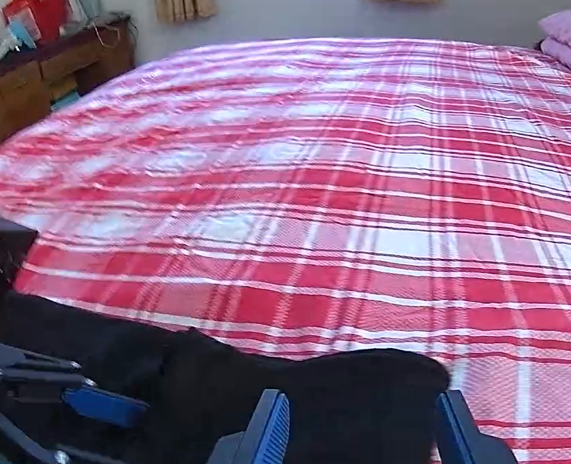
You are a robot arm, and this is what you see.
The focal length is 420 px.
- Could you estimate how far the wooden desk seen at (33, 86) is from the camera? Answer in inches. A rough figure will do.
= 72
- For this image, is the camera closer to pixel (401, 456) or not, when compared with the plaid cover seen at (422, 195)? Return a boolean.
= True
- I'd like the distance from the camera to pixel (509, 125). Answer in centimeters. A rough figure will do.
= 57
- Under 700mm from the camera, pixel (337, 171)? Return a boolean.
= True
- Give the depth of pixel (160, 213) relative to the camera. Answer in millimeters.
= 460
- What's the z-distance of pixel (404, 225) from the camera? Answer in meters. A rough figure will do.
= 0.38
